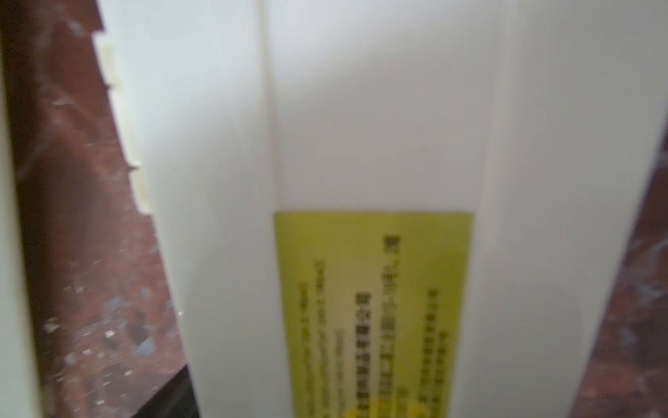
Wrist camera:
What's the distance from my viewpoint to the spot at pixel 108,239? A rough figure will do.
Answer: ~15 cm.
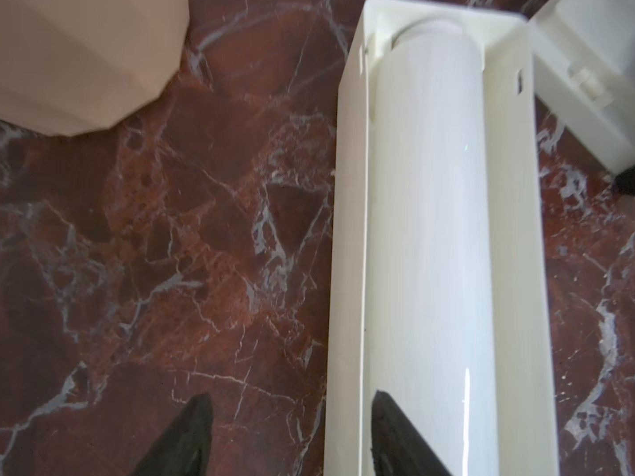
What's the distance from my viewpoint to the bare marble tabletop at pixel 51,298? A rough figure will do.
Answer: ~16 cm.
